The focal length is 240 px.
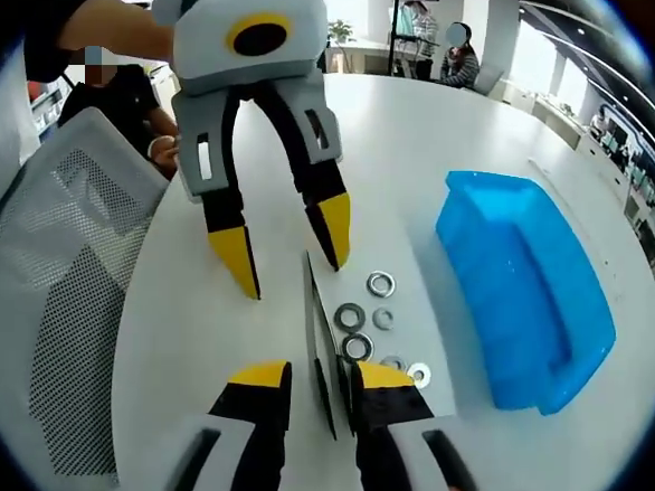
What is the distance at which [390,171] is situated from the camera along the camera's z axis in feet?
0.761

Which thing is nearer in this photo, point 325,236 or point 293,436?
point 293,436

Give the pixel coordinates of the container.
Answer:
[523, 286]

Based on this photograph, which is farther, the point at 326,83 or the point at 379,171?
the point at 326,83

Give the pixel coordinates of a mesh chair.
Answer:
(55, 320)

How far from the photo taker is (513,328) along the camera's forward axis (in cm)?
9.4

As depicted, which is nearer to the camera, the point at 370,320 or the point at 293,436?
the point at 293,436

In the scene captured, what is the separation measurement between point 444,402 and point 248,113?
0.455m

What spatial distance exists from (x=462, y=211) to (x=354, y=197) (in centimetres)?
9.5

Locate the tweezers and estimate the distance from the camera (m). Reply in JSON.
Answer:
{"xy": [324, 385], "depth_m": 0.113}

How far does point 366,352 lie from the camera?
125 millimetres

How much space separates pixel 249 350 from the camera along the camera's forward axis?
125 mm

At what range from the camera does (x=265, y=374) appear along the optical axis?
0.088 meters

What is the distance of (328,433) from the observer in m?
0.096

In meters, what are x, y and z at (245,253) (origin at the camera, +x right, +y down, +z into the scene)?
(-0.045, 0.004, 0.125)

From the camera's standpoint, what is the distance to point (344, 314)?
140mm

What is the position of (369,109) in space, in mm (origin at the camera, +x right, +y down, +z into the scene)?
(72, -233, 351)

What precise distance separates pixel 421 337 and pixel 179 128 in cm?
18.7

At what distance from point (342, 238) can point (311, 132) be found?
0.223ft

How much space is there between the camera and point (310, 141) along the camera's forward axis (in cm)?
12.8
